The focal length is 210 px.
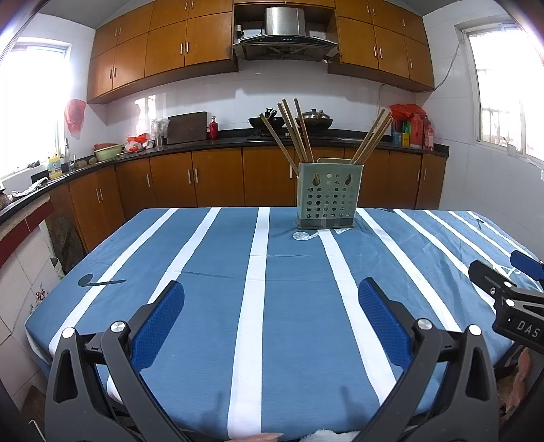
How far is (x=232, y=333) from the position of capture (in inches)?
8.03

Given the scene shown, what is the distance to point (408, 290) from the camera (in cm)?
24.6

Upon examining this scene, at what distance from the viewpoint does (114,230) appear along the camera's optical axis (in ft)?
4.540

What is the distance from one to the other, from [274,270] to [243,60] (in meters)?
2.055

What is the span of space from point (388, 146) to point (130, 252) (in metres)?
1.750

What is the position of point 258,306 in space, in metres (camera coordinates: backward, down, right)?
(-0.244, 0.106, -0.016)

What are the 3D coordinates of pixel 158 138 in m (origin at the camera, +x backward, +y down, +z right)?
(-1.734, -0.805, -1.101)

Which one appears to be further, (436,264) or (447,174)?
(447,174)

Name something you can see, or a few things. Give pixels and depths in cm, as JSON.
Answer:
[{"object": "holder", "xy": [327, 197], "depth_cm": 41.0}]

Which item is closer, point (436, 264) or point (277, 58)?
point (436, 264)

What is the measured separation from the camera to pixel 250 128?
6.023 ft

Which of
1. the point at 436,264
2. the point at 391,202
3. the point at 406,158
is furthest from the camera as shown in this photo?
the point at 391,202

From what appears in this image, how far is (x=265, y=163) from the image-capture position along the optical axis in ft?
4.745

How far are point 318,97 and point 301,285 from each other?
1980 mm

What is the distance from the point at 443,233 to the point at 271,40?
167.2 centimetres

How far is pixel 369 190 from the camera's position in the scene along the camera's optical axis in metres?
1.551

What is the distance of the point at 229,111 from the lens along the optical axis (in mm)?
1773

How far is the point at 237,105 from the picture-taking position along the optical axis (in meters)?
1.755
